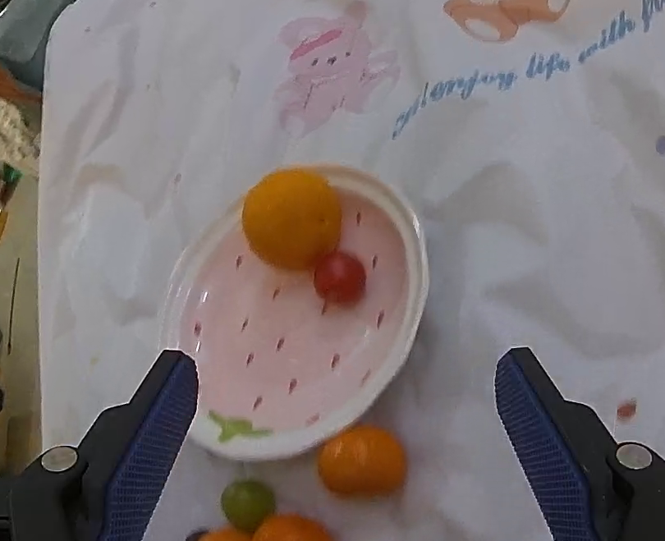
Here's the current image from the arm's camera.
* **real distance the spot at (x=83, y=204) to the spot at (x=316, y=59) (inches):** 11.1
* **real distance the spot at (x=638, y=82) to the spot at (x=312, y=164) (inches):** 8.6
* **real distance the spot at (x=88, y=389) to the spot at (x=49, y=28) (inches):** 19.5
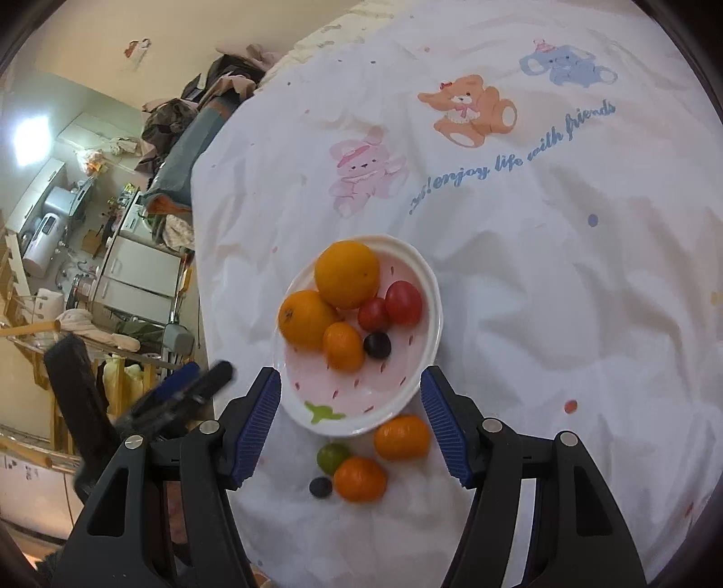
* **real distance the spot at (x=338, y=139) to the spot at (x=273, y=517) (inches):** 20.6
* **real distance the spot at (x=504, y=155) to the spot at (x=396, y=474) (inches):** 12.1
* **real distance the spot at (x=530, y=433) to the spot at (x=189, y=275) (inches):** 105.0
